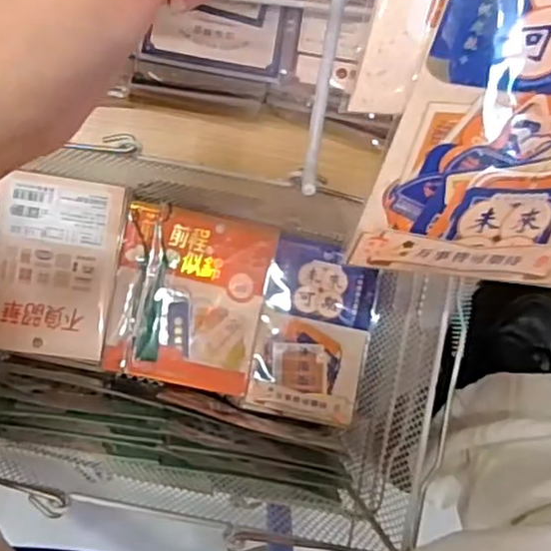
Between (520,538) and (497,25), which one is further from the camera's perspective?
(520,538)

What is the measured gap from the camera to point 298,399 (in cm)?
56.0

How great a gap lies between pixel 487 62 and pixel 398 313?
399 mm

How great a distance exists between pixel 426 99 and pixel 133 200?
1.116ft

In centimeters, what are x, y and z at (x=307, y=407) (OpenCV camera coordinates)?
(2.3, 10.6, 56.3)

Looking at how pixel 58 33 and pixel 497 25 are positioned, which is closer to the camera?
pixel 58 33

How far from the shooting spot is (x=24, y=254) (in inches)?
19.11

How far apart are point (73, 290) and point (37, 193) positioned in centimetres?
8.0

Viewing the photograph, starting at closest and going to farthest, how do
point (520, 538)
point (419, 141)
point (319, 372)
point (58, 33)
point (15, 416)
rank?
point (58, 33)
point (419, 141)
point (520, 538)
point (15, 416)
point (319, 372)

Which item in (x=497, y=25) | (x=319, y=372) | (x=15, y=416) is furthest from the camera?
(x=319, y=372)

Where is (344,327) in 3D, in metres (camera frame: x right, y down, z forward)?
(0.053, 0.041, 0.565)

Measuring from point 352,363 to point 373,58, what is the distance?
15.06 inches

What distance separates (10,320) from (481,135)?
37.3 cm

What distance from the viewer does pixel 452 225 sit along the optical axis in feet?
0.83

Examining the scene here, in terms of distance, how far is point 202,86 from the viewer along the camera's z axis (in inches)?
21.25

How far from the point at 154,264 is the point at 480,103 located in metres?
0.34

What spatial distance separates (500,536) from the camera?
401mm

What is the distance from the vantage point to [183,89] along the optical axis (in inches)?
21.44

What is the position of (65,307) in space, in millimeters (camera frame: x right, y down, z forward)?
(-162, 25, 497)

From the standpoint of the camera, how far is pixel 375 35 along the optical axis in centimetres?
20.7

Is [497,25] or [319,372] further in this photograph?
[319,372]

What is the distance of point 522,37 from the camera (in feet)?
0.71

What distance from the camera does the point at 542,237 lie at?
271mm
